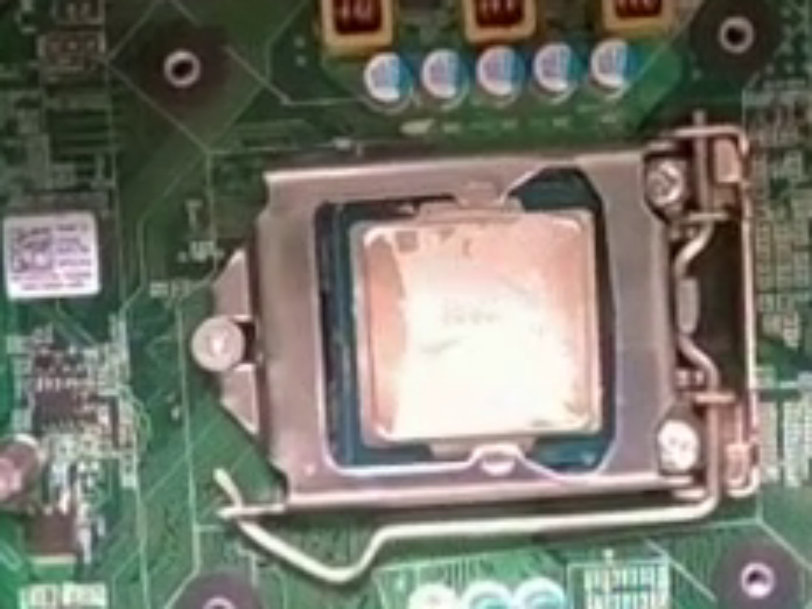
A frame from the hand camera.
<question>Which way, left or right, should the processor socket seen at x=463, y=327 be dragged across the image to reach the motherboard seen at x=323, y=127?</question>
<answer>left</answer>
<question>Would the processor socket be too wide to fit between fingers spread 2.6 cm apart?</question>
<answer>yes</answer>
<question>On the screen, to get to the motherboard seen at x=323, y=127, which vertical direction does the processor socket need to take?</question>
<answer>up</answer>
